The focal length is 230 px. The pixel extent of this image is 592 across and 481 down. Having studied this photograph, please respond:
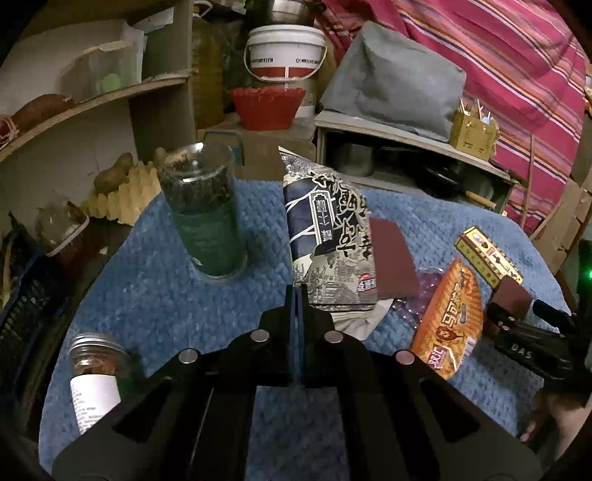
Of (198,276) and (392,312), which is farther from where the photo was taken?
(198,276)

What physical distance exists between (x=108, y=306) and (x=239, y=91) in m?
0.62

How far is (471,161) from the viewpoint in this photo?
0.53m

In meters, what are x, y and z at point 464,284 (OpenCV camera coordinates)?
(0.187, 0.054, 0.200)

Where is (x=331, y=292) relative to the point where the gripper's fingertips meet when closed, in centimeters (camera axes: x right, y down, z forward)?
(2.2, 0.1, 1.0)

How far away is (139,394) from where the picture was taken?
0.04 metres

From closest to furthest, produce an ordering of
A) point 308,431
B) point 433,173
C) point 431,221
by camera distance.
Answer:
point 308,431 → point 431,221 → point 433,173

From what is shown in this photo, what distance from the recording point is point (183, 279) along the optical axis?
21.5 centimetres

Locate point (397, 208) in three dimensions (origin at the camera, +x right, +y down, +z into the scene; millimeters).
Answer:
(149, -40, 313)

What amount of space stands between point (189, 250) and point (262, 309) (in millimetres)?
83

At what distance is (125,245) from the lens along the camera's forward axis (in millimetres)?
247

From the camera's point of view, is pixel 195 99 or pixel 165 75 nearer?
pixel 165 75

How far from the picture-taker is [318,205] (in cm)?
13.6

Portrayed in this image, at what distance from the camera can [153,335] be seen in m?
0.16

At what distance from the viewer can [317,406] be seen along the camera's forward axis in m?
0.13

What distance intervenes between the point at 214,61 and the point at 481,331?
941mm

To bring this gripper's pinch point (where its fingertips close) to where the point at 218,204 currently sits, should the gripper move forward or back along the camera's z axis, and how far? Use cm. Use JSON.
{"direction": "forward", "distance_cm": 2.2}

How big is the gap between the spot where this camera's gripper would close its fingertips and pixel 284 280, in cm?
9.5

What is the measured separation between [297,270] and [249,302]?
9.4 centimetres

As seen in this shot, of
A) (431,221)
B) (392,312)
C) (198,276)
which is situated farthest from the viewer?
(431,221)

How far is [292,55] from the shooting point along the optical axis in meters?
0.61

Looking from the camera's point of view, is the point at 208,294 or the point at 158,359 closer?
the point at 158,359

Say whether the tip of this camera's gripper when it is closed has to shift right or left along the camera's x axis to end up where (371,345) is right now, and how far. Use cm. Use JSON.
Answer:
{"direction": "right", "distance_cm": 6.4}

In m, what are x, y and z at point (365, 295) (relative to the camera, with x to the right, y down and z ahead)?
(0.048, 0.041, 0.151)

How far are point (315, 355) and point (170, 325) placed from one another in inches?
6.31

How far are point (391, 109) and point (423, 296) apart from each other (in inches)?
26.55

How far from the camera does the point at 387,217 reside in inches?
11.76
